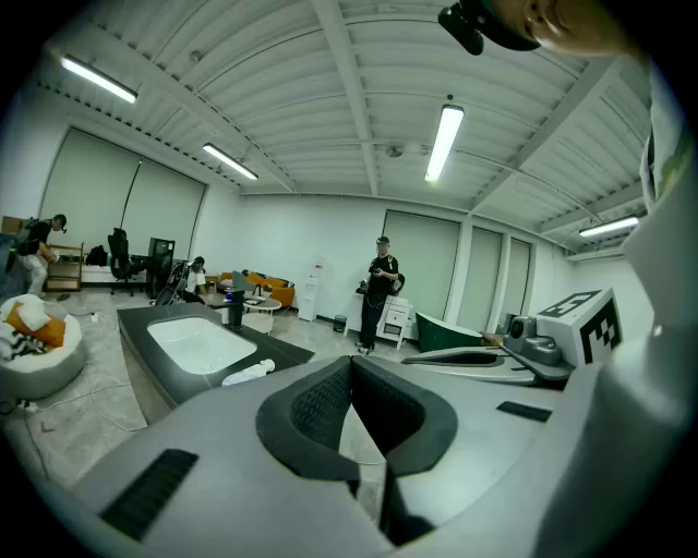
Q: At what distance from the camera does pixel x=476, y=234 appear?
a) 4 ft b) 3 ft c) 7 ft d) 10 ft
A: d
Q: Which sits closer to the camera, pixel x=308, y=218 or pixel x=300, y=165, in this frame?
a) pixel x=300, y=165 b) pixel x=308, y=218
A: a
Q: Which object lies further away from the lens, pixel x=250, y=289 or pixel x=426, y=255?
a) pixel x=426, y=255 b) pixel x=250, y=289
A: a
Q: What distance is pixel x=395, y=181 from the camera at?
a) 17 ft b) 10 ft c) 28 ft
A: b
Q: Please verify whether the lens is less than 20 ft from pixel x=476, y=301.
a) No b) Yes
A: b
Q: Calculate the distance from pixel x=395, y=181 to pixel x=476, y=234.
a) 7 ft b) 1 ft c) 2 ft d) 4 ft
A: a
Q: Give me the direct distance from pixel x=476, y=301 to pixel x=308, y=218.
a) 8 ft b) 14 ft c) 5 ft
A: b
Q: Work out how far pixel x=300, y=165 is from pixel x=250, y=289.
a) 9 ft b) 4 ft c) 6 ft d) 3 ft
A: a
